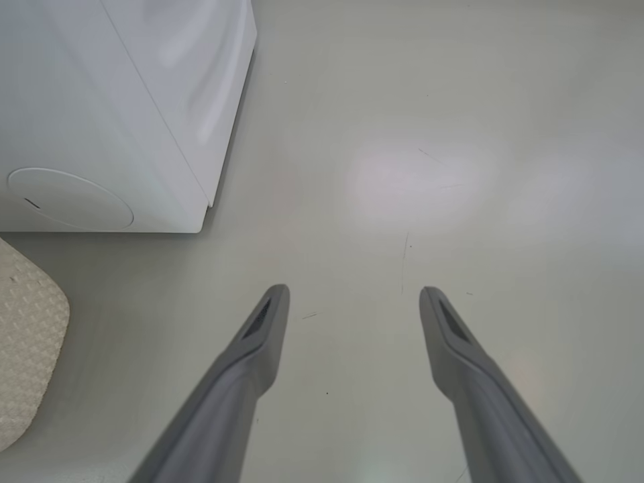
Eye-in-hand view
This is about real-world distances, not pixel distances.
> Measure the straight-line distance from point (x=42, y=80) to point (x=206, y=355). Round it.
My estimate is 25 centimeters.
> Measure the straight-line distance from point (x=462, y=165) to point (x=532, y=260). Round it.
My estimate is 15 centimeters.
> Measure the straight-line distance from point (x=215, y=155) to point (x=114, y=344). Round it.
My estimate is 24 centimeters.
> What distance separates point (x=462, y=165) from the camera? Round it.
It's 42 centimeters away.
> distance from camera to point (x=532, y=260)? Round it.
34 centimeters.
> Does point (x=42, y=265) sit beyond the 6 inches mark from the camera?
yep
